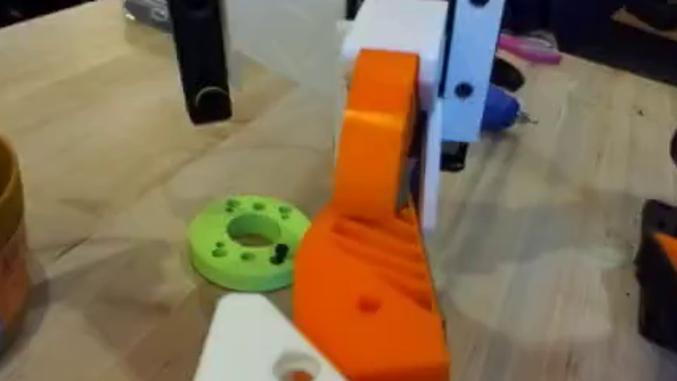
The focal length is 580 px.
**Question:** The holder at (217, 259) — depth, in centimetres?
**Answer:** 38.7 centimetres

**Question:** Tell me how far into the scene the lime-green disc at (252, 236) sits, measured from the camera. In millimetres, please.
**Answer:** 432 millimetres

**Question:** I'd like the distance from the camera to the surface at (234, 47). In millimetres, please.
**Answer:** 329 millimetres

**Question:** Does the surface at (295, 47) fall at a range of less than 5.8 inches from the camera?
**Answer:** No

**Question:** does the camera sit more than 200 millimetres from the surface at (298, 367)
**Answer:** No

